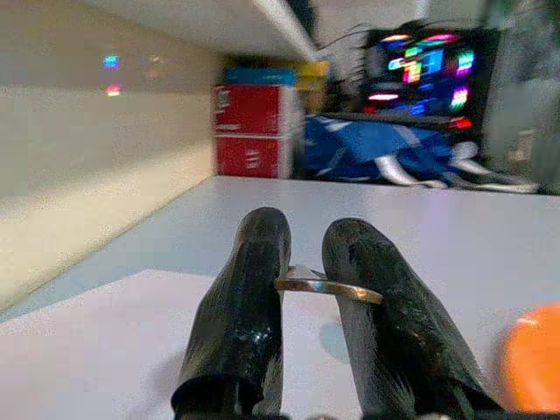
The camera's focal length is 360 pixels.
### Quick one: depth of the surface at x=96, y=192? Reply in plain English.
Somewhere near 43.8 cm.

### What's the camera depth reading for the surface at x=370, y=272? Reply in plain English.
The surface at x=370, y=272 sits about 7.0 cm away.

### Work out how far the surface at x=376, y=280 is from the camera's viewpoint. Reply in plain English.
Somewhere near 6.7 cm.

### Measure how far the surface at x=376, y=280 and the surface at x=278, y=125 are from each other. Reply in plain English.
Best guess: 76.7 cm.

